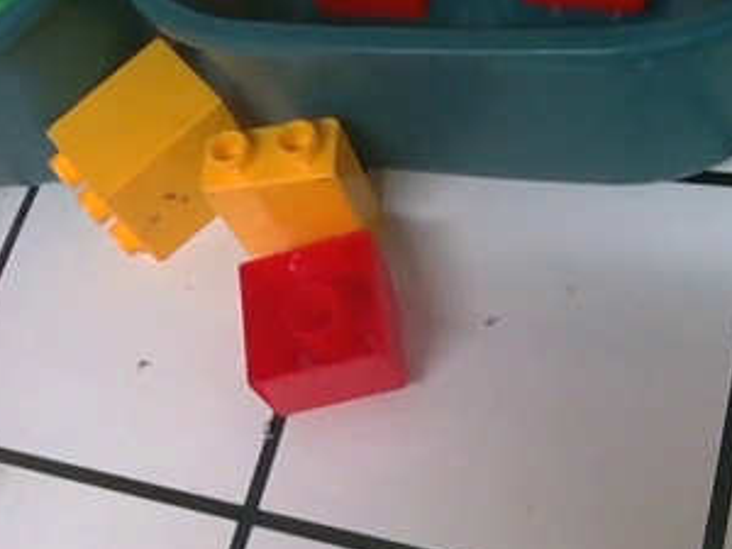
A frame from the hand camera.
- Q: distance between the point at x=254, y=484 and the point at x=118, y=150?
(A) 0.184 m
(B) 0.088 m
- (B) 0.088 m
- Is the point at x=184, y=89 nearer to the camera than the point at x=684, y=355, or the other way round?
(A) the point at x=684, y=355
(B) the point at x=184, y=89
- (A) the point at x=684, y=355
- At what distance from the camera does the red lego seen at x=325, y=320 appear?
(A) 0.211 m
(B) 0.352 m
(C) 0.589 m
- (A) 0.211 m
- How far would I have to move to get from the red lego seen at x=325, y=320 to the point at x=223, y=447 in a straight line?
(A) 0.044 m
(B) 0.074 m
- (A) 0.044 m
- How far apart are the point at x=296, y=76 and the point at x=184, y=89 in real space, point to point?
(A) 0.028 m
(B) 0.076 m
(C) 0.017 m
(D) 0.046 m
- (D) 0.046 m
